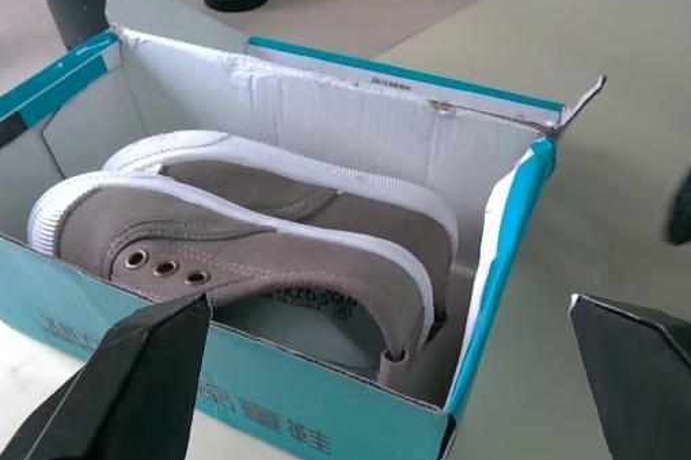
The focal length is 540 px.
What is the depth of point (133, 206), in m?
0.201
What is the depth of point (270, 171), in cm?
22.9
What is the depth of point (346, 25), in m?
0.447
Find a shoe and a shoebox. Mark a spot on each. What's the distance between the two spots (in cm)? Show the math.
Shoe: at (150, 234), depth ≈ 19.8 cm
Shoebox: at (171, 71), depth ≈ 26.3 cm
Difference across the image ≈ 8.8 cm
Depth difference = 26.3 - 19.8 = 6.5 cm
Distance = √(difference across the image² + depth difference²) = √(8.8² + 6.5²) = 10.9 cm
